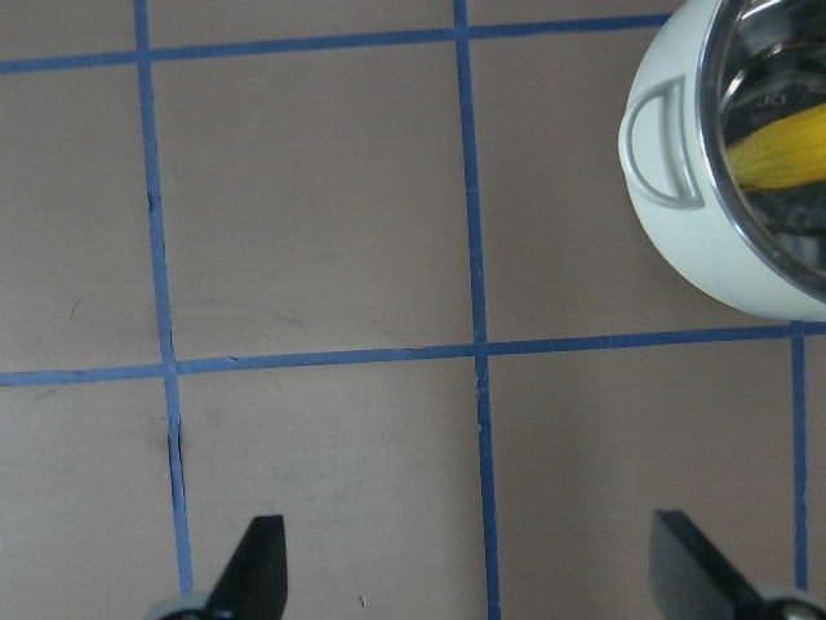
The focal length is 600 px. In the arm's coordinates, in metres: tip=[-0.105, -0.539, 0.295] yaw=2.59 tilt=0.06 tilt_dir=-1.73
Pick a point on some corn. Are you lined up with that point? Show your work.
Corn: pixel (781, 155)
Where the gripper would land: (442, 368)
Offset right in the picture ≈ 0.206 m
Offset up in the picture ≈ 0.140 m
Picture right, in the arm's axes = (cos(yaw), sin(yaw)) = (cos(2.59), sin(2.59)) = (-0.852, 0.524)
Picture up, in the arm's axes = (-sin(yaw), cos(yaw)) = (-0.524, -0.852)
Move = offset right × picture right + offset up × picture up = 0.206 × (-0.852, 0.524) + 0.140 × (-0.524, -0.852) = (-0.249, -0.011) m
Goal = tip + move = (-0.105, -0.539) + (-0.249, -0.011) = (-0.354, -0.550) m
Distance to move = √((-0.249)² + (-0.011)²) = 0.249 m
Lined up (within 0.02 m)? 0.249 ≥ 0.02, so no
